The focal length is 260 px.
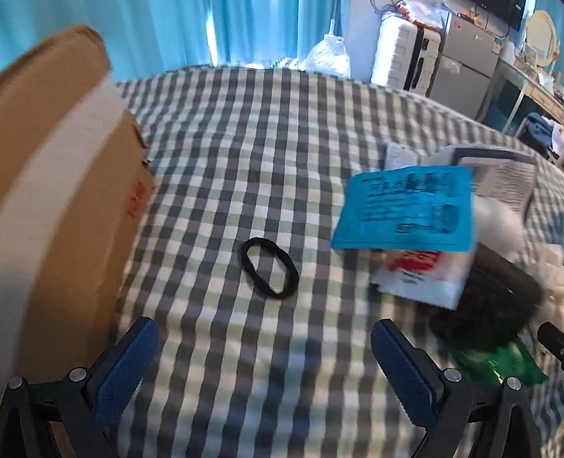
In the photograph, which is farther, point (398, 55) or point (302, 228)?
point (398, 55)

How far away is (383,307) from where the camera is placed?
0.160m

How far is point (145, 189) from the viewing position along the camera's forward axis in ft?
0.622

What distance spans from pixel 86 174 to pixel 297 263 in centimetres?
14.4

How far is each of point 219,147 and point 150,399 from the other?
20.9cm

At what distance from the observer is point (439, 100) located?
1.256m

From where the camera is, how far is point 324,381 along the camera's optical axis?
0.435 feet

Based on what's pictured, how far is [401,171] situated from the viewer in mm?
177

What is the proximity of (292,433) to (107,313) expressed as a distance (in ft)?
0.457

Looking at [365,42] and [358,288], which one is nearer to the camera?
[358,288]

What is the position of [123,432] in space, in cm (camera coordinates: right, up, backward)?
(-9.8, -12.7, -10.0)

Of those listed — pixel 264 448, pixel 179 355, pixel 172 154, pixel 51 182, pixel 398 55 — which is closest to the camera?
pixel 51 182

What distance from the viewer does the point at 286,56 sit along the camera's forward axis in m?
1.667

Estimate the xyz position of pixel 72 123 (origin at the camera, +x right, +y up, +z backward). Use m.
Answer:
(-0.103, 0.056, -0.089)

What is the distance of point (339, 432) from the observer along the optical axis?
0.373 ft

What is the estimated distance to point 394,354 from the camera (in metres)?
0.080

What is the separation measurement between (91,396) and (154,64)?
1.337m

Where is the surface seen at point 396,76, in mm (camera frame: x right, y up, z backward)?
(687, 905, -1215)

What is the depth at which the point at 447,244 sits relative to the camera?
125 millimetres

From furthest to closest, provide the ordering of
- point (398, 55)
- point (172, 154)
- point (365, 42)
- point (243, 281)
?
1. point (365, 42)
2. point (398, 55)
3. point (172, 154)
4. point (243, 281)

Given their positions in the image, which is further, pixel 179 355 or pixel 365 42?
pixel 365 42

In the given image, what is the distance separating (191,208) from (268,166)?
0.073 m

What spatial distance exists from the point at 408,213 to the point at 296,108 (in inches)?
6.39
